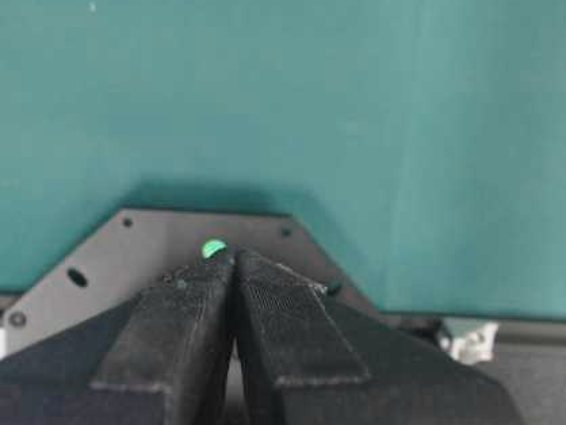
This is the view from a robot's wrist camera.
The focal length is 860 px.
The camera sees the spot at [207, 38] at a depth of thirty centimetres.
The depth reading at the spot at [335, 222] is thirty-two centimetres.
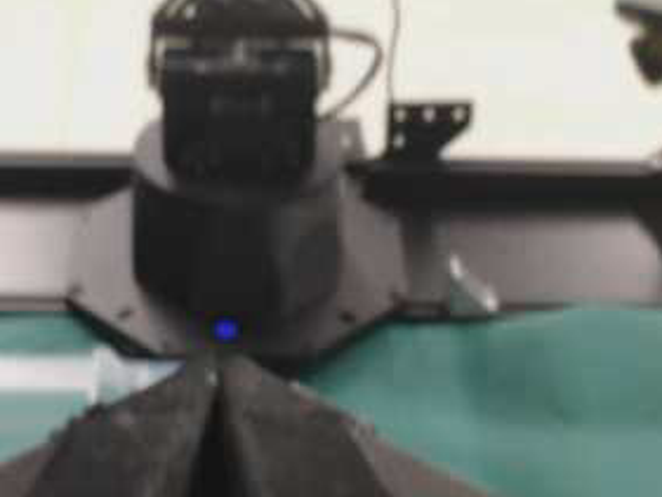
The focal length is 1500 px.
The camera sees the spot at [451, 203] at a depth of ninety-eight centimetres.
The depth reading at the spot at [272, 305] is eighty-four centimetres.
